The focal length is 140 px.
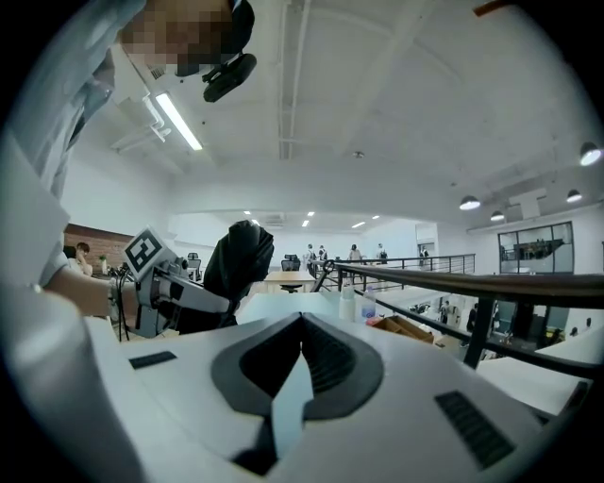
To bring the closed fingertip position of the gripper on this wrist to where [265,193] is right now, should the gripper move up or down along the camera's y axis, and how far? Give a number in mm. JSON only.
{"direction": "up", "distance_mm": 1134}

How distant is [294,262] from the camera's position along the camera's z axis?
3845 millimetres

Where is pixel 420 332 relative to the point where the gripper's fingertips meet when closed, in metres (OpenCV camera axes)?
(0.366, 0.229, 0.211)

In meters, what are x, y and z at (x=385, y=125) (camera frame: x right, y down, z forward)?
(1.683, -2.381, 2.204)

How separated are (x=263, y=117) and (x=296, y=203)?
1.873m

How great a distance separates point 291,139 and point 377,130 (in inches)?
72.90

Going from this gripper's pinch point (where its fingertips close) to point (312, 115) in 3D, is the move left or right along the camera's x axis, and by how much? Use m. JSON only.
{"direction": "right", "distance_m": 0.175}

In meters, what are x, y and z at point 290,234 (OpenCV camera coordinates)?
(-0.485, -0.241, 5.012)

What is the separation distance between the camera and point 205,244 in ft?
14.704

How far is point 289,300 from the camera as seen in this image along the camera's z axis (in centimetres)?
110.9

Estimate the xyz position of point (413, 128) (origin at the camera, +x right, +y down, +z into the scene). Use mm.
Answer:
(2357, -2415, 2095)

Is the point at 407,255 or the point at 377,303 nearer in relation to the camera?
the point at 377,303

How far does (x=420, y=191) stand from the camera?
3.575 meters

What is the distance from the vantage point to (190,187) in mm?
2881

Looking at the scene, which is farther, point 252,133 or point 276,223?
point 276,223

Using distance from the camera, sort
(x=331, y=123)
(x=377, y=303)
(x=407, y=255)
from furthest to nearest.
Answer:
(x=407, y=255)
(x=331, y=123)
(x=377, y=303)

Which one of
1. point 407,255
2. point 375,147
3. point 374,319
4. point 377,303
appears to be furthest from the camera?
point 407,255

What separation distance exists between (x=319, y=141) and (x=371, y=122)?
1.178 metres

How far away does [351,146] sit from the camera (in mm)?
2964

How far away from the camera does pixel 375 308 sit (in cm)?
62.8

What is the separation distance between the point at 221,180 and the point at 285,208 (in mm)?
1739

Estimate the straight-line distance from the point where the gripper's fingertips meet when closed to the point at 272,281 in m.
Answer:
2.277

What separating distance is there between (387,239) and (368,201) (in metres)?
2.434

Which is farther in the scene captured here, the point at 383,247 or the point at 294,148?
the point at 383,247

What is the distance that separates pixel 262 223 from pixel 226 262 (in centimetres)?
498.6

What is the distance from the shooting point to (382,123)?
2148mm

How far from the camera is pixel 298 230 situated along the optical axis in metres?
5.040
